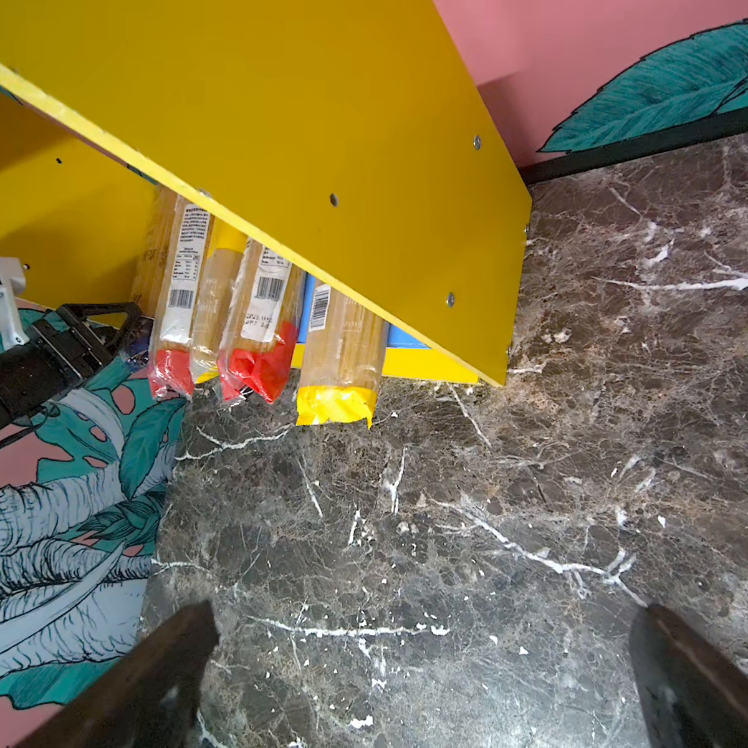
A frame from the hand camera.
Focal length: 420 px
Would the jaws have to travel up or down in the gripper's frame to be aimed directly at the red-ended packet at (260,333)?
Down.
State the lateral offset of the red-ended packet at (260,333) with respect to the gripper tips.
0.148 metres to the left.
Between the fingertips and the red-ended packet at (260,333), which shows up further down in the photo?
The fingertips.
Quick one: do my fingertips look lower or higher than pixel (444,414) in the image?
Lower.
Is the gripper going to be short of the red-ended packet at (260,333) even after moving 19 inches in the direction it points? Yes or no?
No.
